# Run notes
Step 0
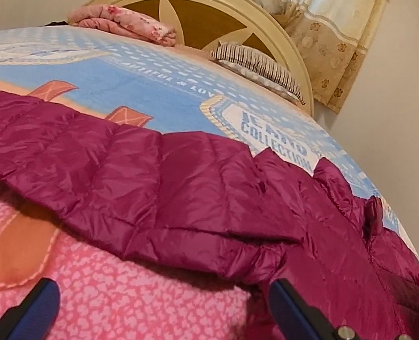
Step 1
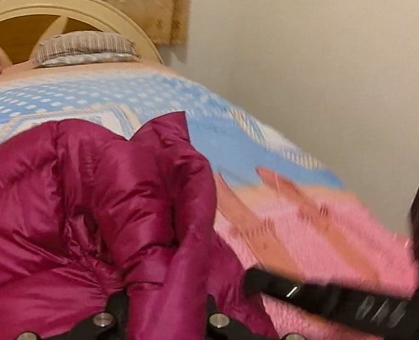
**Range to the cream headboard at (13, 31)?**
103.2 cm

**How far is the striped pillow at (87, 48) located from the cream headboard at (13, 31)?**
58.4 cm

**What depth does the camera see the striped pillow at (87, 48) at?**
115.6 cm

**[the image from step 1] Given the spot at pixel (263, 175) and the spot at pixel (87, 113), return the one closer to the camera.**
the spot at pixel (263, 175)

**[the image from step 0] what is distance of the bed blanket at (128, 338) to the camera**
8.8 cm

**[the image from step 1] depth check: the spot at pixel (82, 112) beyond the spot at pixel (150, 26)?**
no

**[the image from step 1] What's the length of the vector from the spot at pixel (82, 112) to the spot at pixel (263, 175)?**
41.9 cm

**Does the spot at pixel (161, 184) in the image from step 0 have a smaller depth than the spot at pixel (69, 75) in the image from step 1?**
yes

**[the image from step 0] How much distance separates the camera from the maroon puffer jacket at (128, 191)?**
15.7 cm

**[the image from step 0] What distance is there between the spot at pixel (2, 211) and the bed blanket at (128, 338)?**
10.3 cm

